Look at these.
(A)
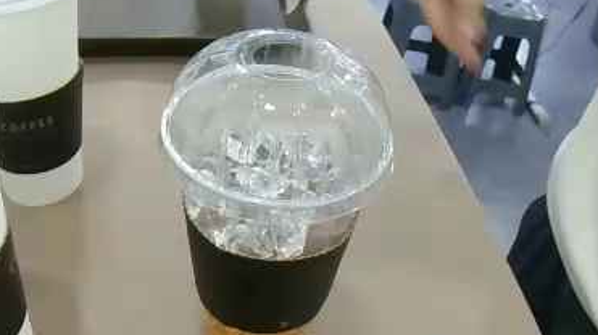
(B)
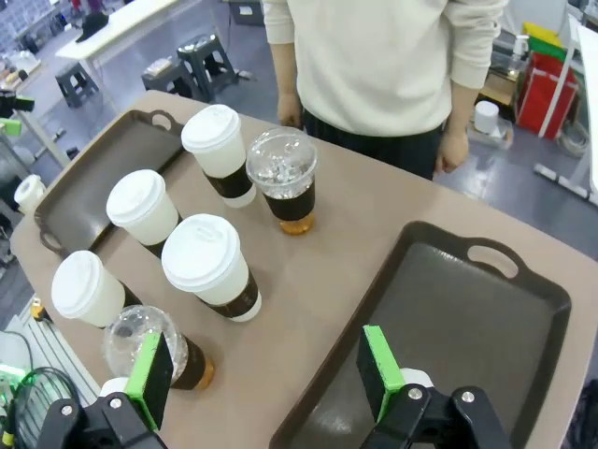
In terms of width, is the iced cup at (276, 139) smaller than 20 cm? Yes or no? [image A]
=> Yes
